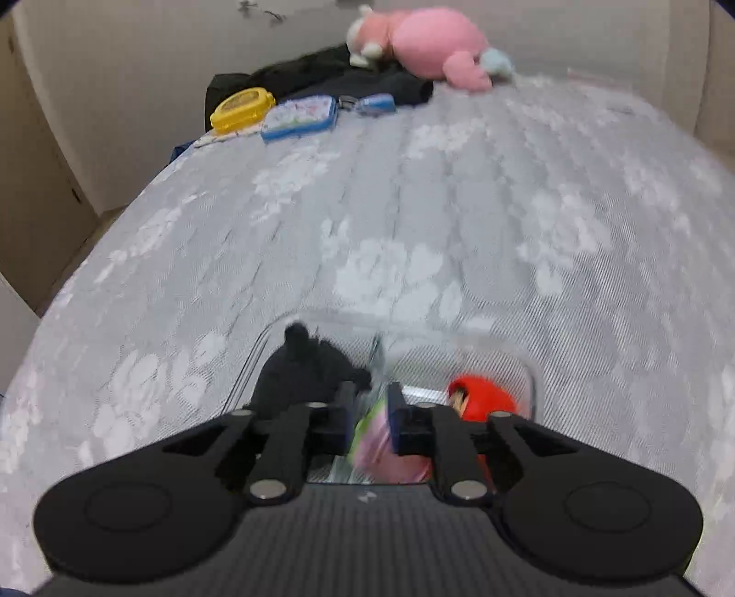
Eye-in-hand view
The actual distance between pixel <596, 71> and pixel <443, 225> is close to 109 cm.
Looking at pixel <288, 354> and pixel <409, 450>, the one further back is pixel <288, 354>.
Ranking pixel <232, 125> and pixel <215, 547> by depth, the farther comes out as pixel <232, 125>.
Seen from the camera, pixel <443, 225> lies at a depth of 37 cm.
